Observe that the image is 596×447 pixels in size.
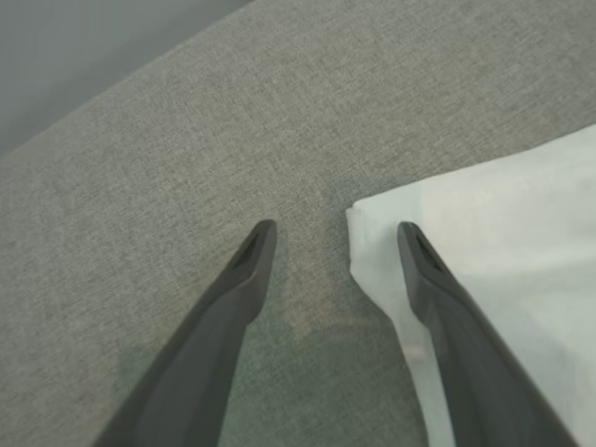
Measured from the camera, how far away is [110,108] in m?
0.142

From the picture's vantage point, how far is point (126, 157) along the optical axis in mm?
132

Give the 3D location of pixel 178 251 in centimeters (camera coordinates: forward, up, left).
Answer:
(11.7, -1.0, 4.4)

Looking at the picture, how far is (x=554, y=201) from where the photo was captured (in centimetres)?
9.6

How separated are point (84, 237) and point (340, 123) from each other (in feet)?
0.362

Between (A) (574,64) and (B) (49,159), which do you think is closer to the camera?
(A) (574,64)

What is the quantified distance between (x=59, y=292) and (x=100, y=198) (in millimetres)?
39

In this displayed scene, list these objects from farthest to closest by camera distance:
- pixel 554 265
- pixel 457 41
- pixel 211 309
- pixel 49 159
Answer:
pixel 49 159 > pixel 457 41 > pixel 554 265 > pixel 211 309

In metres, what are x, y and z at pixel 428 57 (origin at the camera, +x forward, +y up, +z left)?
(0.117, 0.068, -0.053)

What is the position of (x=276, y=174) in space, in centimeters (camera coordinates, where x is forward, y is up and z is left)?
(11.7, 1.9, 0.8)

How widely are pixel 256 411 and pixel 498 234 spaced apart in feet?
0.335

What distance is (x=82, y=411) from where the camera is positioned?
0.113 metres

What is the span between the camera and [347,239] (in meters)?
0.108

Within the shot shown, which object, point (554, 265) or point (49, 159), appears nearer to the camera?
point (554, 265)

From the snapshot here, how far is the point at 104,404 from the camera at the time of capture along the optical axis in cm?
11.2

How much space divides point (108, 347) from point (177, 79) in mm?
113

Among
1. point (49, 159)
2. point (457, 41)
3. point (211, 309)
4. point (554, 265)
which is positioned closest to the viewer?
point (211, 309)

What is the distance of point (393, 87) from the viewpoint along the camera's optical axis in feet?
0.383

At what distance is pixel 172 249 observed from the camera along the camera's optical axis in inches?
4.63

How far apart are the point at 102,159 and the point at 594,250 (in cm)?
19.2

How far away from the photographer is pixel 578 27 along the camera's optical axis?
0.110 metres
